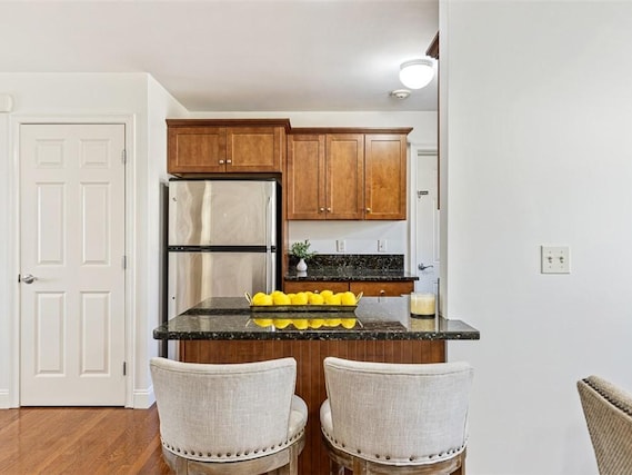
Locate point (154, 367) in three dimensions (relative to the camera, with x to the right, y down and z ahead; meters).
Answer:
(-0.48, 0.39, 1.27)

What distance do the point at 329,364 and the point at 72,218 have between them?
8.74ft

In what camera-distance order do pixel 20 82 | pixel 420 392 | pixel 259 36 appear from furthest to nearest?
pixel 20 82 → pixel 259 36 → pixel 420 392

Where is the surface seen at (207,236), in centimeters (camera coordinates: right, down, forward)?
(-87, -1, 342)

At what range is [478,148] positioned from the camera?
181 cm

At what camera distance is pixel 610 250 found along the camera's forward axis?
1.80 metres

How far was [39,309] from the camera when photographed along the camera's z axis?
3118 mm

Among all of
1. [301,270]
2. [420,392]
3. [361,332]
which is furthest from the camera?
[301,270]

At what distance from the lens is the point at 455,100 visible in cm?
181

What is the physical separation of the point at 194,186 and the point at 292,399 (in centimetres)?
235

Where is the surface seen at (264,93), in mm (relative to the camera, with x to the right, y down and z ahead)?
(-436, -1217, 3634)

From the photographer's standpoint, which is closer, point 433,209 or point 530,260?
point 530,260

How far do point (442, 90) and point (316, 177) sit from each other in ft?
6.88

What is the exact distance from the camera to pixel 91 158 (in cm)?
313

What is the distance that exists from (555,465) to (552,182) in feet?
3.84

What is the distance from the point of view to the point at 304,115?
4159 mm

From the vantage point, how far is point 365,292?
3605 mm

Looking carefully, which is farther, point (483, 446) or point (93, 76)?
point (93, 76)

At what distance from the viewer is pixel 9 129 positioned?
3098mm

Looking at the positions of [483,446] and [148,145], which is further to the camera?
[148,145]

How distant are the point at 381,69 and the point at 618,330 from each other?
217 cm

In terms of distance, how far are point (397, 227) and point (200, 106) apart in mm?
2192

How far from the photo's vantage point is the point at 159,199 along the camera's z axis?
11.0ft
